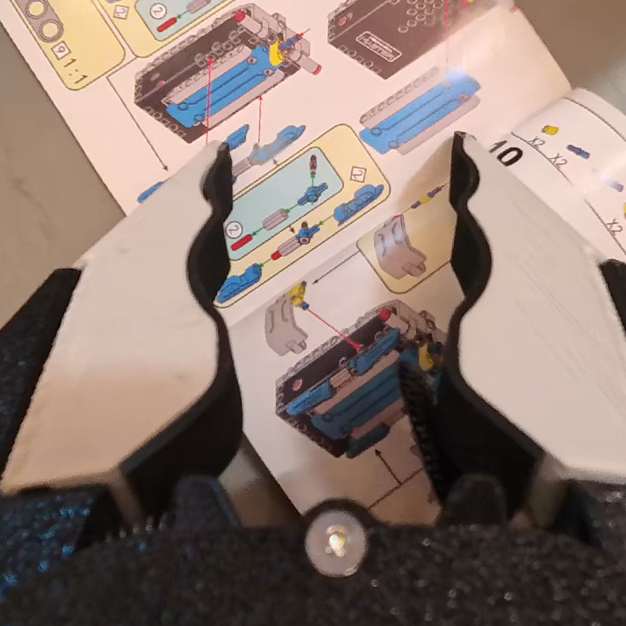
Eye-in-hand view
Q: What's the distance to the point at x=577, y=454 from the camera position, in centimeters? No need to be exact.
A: roughly 7 centimeters
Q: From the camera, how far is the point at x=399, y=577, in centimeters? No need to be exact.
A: roughly 6 centimeters
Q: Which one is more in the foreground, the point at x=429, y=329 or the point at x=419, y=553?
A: the point at x=419, y=553
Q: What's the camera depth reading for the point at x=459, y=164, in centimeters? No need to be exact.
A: roughly 12 centimeters
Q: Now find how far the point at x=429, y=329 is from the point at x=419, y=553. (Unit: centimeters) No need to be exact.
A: roughly 9 centimeters
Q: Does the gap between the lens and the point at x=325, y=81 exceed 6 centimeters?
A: yep
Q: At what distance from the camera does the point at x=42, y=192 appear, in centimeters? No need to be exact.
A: roughly 16 centimeters
